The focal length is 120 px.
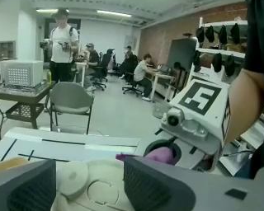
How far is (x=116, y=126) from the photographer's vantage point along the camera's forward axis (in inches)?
87.22

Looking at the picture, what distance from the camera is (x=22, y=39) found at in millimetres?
2921

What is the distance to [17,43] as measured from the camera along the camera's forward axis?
2.747 meters

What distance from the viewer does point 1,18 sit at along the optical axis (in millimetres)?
2116

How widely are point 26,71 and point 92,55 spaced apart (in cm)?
266.4

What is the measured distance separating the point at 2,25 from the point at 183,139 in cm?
554.1

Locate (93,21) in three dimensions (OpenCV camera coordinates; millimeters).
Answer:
(-1537, -3956, 4901)

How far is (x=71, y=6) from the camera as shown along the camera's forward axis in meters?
3.484

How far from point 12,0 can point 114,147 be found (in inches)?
215.61

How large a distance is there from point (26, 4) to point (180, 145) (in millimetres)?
5743

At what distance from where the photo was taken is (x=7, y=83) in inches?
36.97

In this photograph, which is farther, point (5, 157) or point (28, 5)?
point (28, 5)

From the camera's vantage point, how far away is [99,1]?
3.658 m

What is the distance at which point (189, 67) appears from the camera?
3001mm

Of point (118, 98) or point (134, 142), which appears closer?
point (134, 142)

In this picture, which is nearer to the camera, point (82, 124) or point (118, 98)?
point (82, 124)

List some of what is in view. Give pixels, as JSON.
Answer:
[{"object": "drink container", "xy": [95, 208]}]

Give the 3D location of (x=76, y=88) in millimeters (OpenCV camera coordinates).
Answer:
(-570, -178, 1196)
